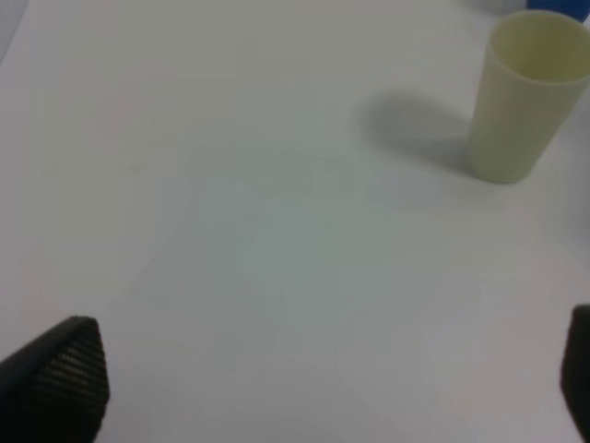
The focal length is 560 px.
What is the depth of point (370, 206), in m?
0.403
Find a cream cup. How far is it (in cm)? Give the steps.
Position in the image: (524, 97)
Endpoints: (479, 88), (572, 107)
Apparent span = sqrt((572 - 479)^2 + (107 - 88)^2) = 95 px
Actual span: about 5.7 cm
Depth = focal length * actual span / apparent span = 560 * 5.7 / 95 = 33.6 cm
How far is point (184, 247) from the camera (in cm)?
38.3
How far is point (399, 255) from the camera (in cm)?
37.6
